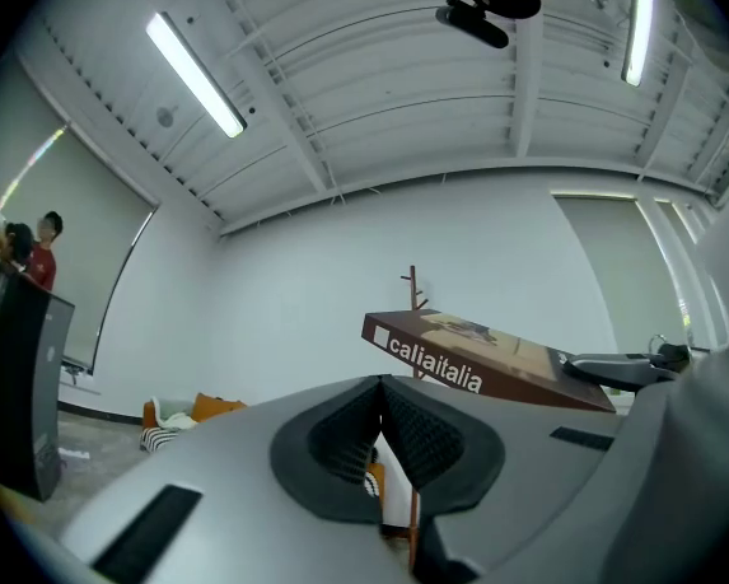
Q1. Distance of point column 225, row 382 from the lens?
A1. I'd estimate 1.52 m.

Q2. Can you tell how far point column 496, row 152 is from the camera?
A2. It's 1.25 m away.

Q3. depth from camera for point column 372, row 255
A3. Roughly 1.49 m.

